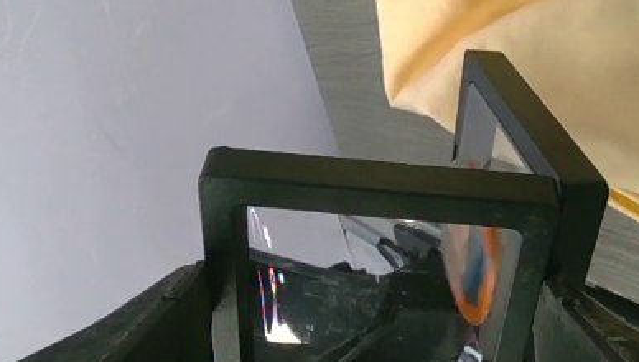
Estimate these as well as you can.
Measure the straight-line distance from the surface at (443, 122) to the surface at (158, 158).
roughly 58.1 centimeters

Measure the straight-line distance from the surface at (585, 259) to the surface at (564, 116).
roughly 9.7 centimeters

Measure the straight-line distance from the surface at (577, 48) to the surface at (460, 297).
roughly 10.8 centimeters

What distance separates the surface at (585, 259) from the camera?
About 14.1 centimeters.

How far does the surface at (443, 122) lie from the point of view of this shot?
Around 24.8 centimeters.

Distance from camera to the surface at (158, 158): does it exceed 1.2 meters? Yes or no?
No.

